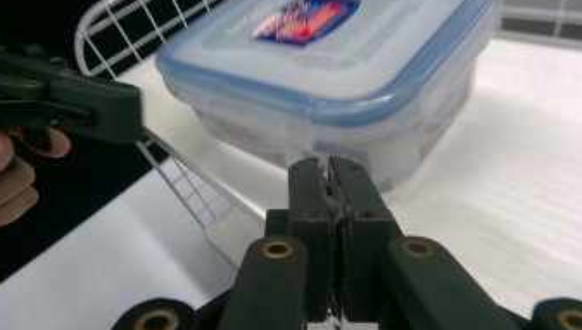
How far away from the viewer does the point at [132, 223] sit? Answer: 47.9 cm
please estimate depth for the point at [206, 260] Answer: 40.3 cm
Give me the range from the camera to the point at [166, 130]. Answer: 25.4 cm
